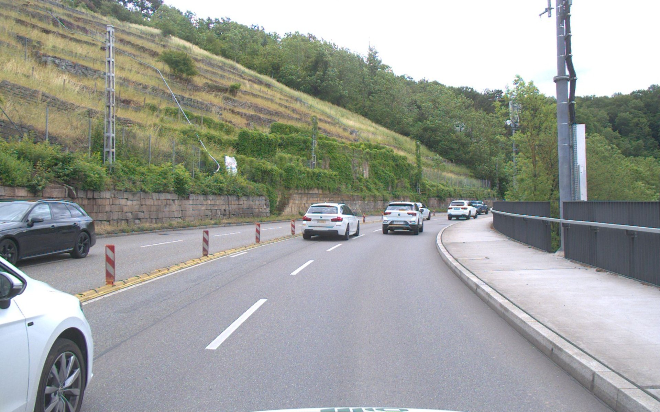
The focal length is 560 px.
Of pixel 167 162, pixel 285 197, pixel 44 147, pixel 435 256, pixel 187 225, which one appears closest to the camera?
pixel 435 256

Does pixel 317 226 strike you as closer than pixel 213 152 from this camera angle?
Yes

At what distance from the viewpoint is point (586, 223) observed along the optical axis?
11.5 meters

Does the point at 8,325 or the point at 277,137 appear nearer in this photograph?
the point at 8,325

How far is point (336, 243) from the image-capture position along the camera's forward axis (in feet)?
68.2

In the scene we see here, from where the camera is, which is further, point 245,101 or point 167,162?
point 245,101

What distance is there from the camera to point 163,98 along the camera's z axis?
149 ft

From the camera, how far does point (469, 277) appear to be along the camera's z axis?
10.8 m

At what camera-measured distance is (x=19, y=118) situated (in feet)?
80.8

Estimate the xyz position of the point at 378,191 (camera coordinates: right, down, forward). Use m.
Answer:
(4.88, -1.26, 63.42)

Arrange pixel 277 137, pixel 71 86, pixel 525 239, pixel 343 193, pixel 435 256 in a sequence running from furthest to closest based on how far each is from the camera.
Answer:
1. pixel 343 193
2. pixel 277 137
3. pixel 71 86
4. pixel 525 239
5. pixel 435 256

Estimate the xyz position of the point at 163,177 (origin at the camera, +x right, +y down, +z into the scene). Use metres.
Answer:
(-8.49, -1.20, 27.48)

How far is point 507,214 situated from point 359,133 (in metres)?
60.4

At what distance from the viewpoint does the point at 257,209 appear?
1515 inches

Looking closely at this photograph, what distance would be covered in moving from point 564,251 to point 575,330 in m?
8.03

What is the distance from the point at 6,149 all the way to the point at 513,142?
21.5 m

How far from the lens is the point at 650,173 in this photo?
7341 centimetres

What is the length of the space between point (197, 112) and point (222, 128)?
289 centimetres

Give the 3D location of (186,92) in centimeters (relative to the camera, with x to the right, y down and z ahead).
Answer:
(-1373, -962, 5100)

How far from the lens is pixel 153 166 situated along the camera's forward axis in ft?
90.6

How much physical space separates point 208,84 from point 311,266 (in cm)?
4714

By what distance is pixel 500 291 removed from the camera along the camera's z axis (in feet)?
29.0

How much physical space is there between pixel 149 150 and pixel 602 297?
24.6m
